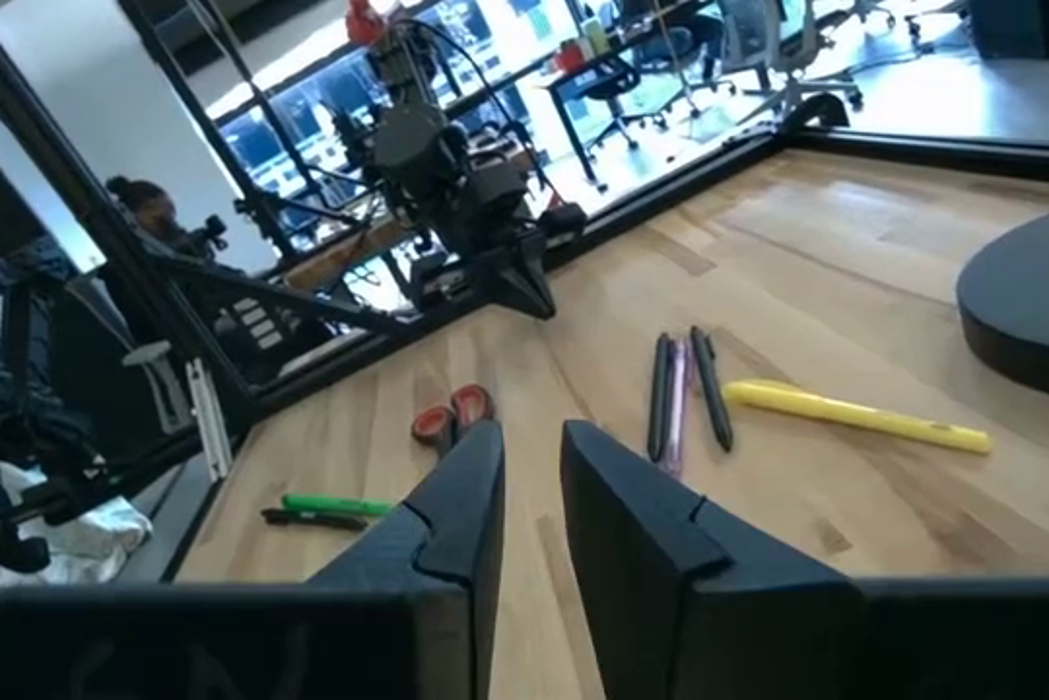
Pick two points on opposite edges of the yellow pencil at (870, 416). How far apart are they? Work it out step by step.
True size: about 13.4 cm
Endpoints: (723, 385), (989, 441)
Size in the image = sqrt((989 - 723)^2 + (441 - 385)^2) = 272 px
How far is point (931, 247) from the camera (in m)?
0.426
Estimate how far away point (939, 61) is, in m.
3.391
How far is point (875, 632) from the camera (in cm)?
3.7
